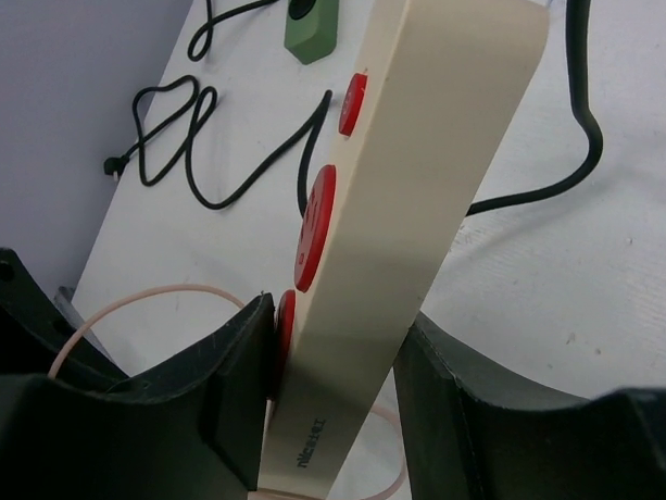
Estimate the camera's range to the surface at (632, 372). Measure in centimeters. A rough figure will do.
23
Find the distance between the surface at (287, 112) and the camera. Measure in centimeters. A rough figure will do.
45
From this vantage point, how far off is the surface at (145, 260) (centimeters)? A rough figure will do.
56
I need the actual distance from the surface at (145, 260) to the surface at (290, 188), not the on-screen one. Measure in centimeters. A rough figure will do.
26
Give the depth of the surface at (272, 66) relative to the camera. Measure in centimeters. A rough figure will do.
48
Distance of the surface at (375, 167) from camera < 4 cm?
No
